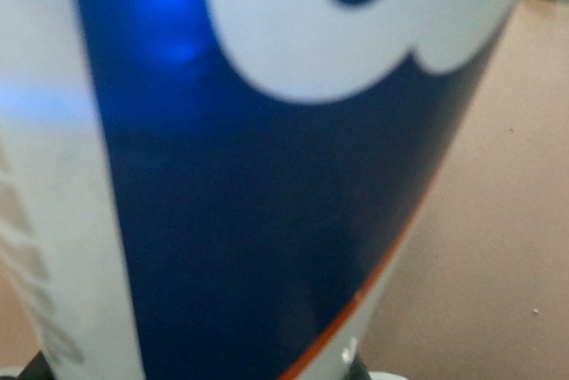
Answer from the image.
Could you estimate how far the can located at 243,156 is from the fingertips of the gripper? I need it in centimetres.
11

